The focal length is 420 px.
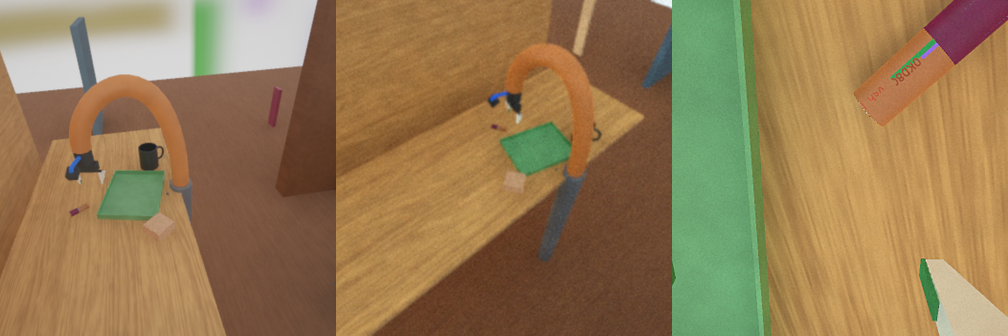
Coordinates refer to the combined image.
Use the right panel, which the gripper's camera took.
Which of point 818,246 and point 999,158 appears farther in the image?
point 818,246

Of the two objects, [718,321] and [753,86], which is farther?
[718,321]

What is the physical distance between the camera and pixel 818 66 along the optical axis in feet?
0.633

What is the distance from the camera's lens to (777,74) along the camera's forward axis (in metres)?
0.194

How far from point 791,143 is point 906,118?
58mm

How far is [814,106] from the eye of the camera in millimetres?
201

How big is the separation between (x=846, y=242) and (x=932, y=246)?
0.161 ft

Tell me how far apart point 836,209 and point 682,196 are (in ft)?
0.269

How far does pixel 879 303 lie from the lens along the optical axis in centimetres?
25.7

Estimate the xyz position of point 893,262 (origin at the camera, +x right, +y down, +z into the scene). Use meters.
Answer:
(0.031, 0.055, 0.243)

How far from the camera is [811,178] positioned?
219 millimetres

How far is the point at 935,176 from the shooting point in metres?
0.219

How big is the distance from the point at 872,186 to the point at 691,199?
0.097 meters

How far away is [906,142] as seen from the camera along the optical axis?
210 millimetres

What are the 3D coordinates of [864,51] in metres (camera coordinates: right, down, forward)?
(0.011, -0.053, 0.190)

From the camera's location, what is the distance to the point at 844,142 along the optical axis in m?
0.210

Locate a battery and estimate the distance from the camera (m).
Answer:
[931, 54], 0.171 m

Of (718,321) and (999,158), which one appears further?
(718,321)
